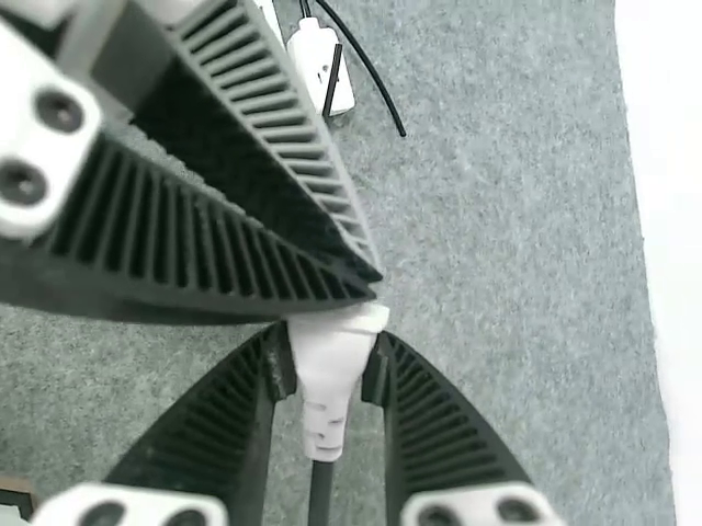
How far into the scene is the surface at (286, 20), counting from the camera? I'd say 32.6 centimeters.
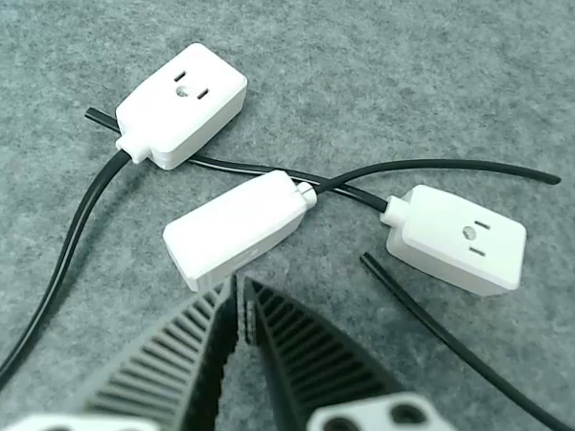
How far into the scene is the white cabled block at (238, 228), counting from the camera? I'd say 12.5 centimeters.
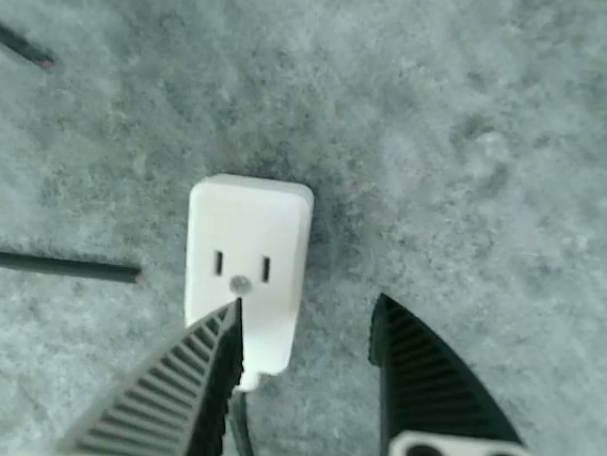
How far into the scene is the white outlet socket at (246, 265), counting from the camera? I'd say 11.6 centimeters.
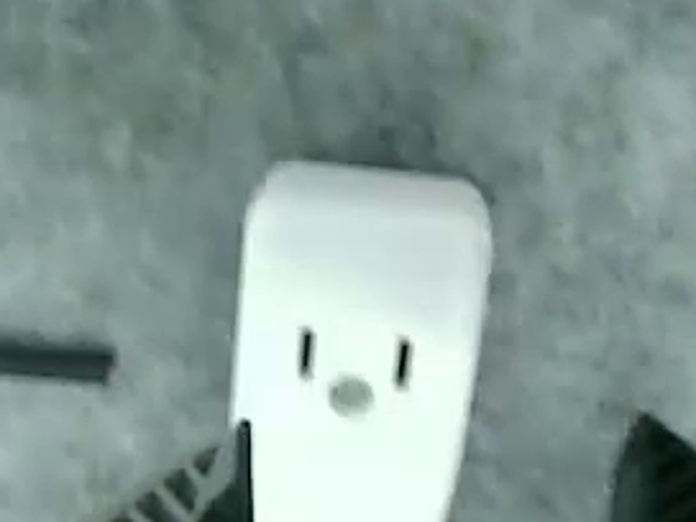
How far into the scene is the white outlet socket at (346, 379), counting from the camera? I'd say 13.1 centimeters.
